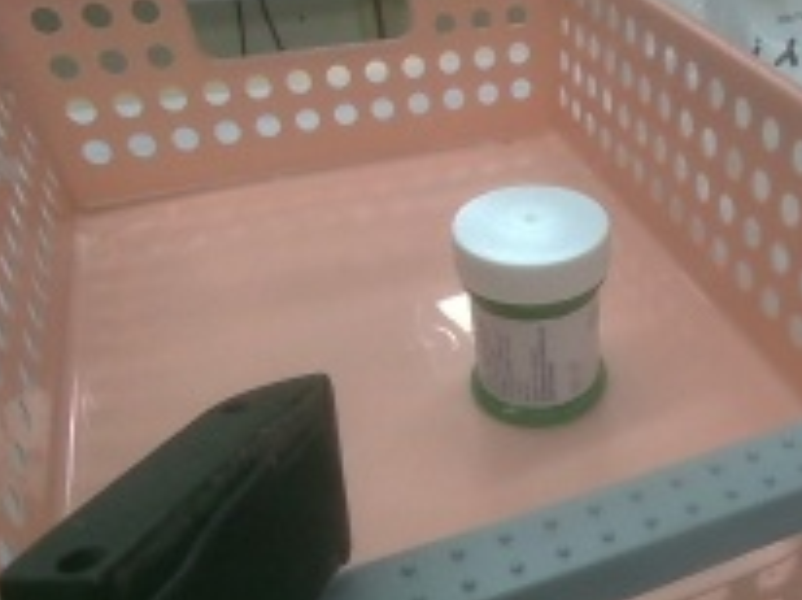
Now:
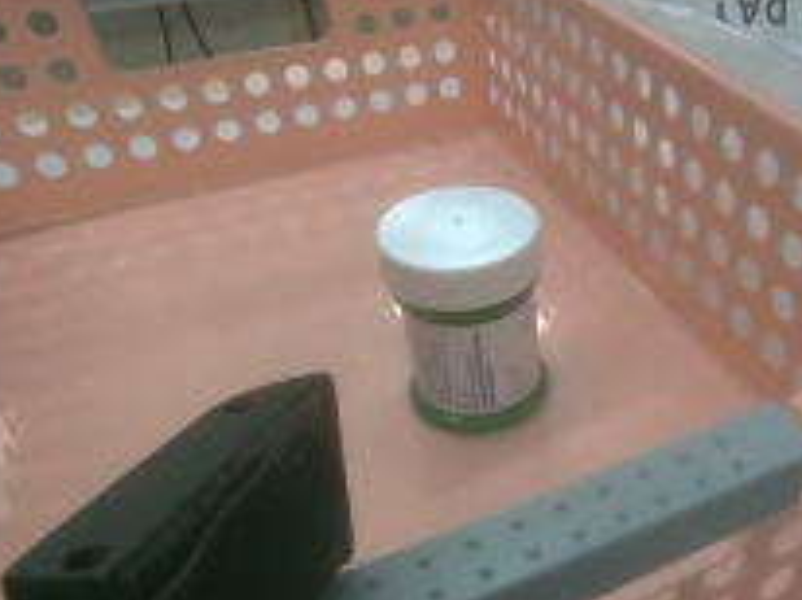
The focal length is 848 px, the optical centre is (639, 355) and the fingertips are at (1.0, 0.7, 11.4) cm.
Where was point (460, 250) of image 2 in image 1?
[531, 246]
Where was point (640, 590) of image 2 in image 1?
[696, 585]
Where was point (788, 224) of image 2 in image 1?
out of view
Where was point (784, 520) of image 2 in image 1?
out of view
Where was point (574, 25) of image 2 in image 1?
[648, 33]
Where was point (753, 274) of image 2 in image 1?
out of view
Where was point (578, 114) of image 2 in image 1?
[647, 121]
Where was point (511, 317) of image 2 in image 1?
[577, 314]
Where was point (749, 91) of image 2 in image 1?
out of view
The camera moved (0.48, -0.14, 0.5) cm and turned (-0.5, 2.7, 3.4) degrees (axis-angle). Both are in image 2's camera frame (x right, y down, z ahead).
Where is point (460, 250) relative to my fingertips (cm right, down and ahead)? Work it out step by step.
Same point in image 1: (531, 246)
Lens distortion: small
Without the rotation = (531, 246) rotated by (0.5, -2.7, -3.4) degrees = (483, 245)
Disparity in x = 483 - 460 = 23 px
Pixels from centre = 483 - 639 = -156 px
Depth = (focal length × move right - pixels from centre × move ahead) / disparity = (848 × 0.48 - (-156) × 0.5) / 23 = (407.04 - (-78)) / 23 = 485.04 / 23 = 21.1 cm
Right of the camera = (x - centre x) × depth / focal length = (460 - 639) × 21.1 / 848 = -4.5 cm
Down from the camera = (y - centre y) × depth / focal length = (250 - 355) × 21.1 / 848 = -2.6 cm
Offset = (right, down, depth) - fingertips = (-4.5, -2.6, 21.1) - (1.0, 0.7, 11.4) = (-5.5, -3.3, 9.7) cm
Between the fingers? no
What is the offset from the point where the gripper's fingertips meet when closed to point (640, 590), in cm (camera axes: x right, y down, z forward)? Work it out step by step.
Same point in image 1: (696, 585)
Lens distortion: small
Without the rotation = (696, 585) rotated by (0.5, -2.7, -3.4) degrees = (669, 574)
Disparity in x = 669 - 640 = 29 px
Pixels from centre = 669 - 639 = 30 px
Depth = (focal length × move right - pixels from centre × move ahead) / disparity = (848 × 0.48 - 30 × 0.5) / 29 = (407.04 - 15) / 29 = 392.04 / 29 = 13.5 cm
Right of the camera = (x - centre x) × depth / focal length = (640 - 639) × 13.5 / 848 = 0.0 cm
Down from the camera = (y - centre y) × depth / focal length = (590 - 355) × 13.5 / 848 = 3.7 cm
Offset = (right, down, depth) - fingertips = (0.0, 3.7, 13.5) - (1.0, 0.7, 11.4) = (-1.0, 3.0, 2.1) cm
Between the fingers? no
